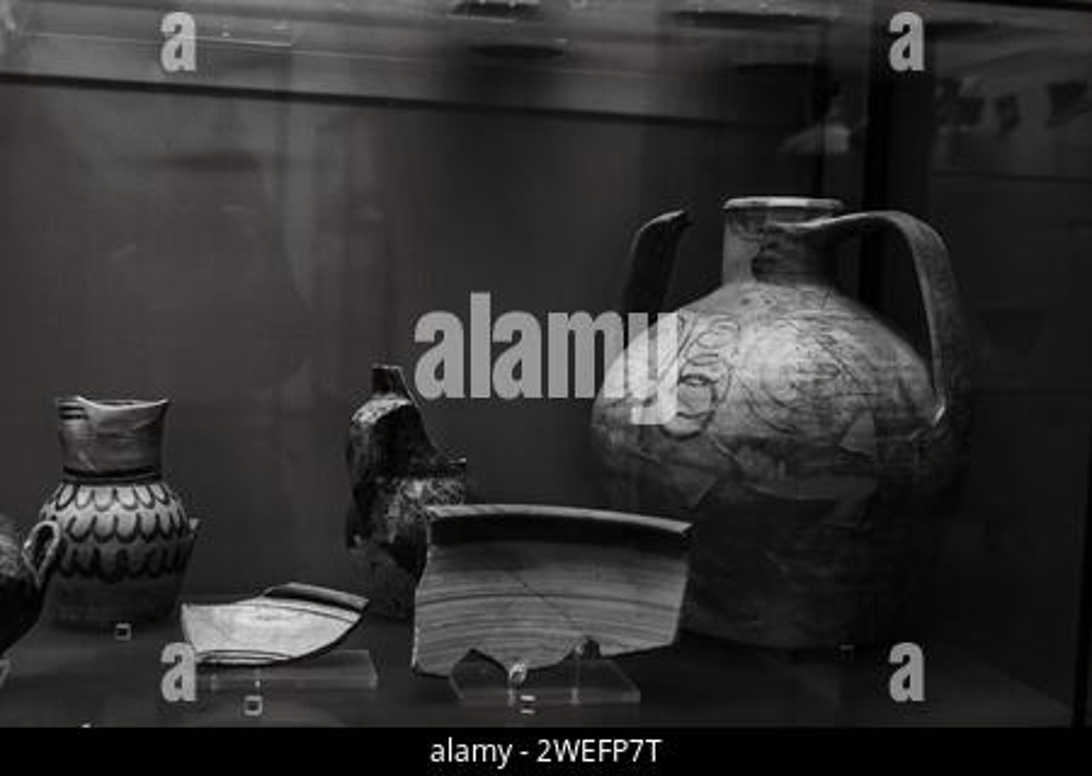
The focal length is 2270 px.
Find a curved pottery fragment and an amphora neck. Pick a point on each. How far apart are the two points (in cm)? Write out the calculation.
Curved pottery fragment: pixel (547, 585), depth ≈ 187.0 cm
Amphora neck: pixel (768, 243), depth ≈ 196.6 cm
Gap across the image ≈ 34.6 cm
Depth gap = 196.6 - 187.0 = 9.6 cm
Straight-line distance = √(gap across the image² + depth gap²) = √(34.6² + 9.6²) = 35.9 cm
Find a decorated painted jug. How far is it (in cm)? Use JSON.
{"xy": [792, 428], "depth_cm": 186.2}
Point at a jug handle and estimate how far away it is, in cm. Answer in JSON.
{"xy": [930, 289], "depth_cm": 191.6}
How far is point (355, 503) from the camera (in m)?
1.979
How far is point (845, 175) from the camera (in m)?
2.047
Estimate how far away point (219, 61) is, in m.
1.934
